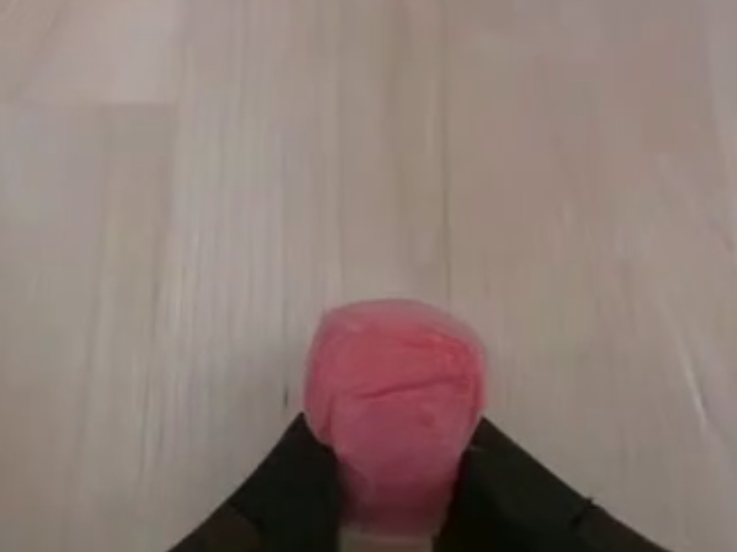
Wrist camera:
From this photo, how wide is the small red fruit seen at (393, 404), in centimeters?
2.1 centimeters
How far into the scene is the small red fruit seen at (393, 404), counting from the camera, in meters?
0.088 meters
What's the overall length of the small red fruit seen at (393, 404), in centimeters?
2.9 centimeters
